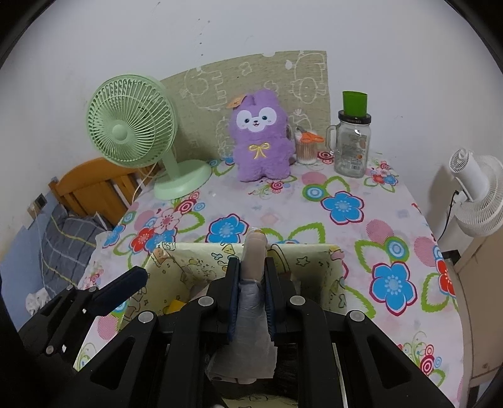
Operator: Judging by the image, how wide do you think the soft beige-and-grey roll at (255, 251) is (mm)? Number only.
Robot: 13
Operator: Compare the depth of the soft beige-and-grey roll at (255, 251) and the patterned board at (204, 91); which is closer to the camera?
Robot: soft beige-and-grey roll
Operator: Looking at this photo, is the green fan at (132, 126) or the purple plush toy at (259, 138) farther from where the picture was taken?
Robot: purple plush toy
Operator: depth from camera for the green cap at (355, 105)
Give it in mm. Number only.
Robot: 285
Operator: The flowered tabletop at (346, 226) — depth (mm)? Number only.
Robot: 294
